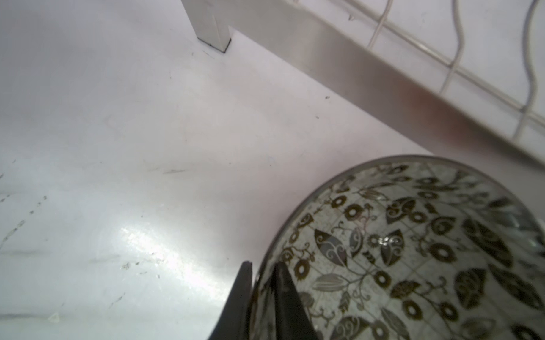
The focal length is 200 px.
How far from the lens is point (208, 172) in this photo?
12.2 centimetres

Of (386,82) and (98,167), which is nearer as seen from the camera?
(386,82)

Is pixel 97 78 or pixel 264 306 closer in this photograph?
pixel 264 306

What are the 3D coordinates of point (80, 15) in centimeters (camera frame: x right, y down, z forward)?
(-12.0, -9.0, 11.3)

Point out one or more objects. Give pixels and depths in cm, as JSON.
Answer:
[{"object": "pink-sided floral bowl", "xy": [416, 253], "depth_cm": 12.1}]

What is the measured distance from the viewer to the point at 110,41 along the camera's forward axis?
0.115m

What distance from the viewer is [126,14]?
0.116 meters

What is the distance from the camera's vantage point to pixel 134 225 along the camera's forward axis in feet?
0.391

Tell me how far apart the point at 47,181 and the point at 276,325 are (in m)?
0.151

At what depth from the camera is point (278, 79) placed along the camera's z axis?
0.125 m

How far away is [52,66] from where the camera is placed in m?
0.113

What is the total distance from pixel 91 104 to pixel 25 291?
0.112m

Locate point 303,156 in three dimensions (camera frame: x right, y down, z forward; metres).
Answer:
(0.019, -0.009, 0.127)

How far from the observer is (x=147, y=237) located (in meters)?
0.120

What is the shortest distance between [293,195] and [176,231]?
0.249 ft

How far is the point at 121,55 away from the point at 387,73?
5.72 inches

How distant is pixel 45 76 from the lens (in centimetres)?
11.2
